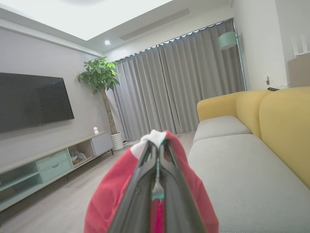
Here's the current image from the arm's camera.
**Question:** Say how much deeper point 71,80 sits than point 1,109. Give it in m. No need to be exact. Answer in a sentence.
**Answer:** It's 1.2 meters farther away.

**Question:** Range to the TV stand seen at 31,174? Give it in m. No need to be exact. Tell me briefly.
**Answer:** Around 1.8 meters.

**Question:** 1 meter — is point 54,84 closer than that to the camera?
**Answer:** Nope

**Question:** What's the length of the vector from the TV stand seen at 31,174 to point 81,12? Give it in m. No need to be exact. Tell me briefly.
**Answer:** Estimated: 2.4 meters.

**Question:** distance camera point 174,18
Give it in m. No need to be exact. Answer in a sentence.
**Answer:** The camera is 3.2 meters from point 174,18.

